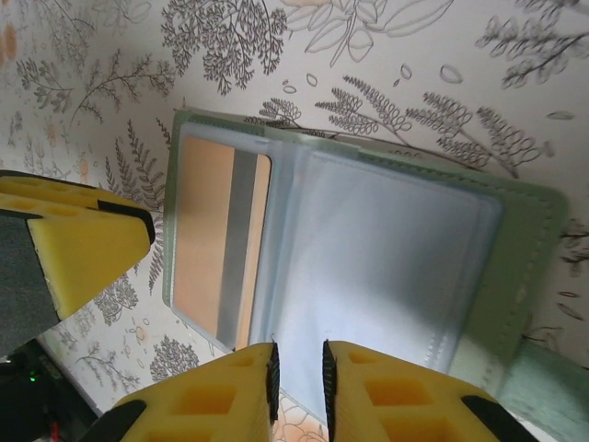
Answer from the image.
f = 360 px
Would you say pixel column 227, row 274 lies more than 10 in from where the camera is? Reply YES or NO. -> NO.
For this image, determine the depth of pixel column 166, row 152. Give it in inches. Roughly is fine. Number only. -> 7
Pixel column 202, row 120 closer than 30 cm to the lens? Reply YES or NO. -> YES.
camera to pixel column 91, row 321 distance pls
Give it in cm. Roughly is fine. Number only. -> 28
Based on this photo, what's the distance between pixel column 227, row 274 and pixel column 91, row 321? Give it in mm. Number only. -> 186
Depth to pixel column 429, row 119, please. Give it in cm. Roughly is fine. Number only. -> 11
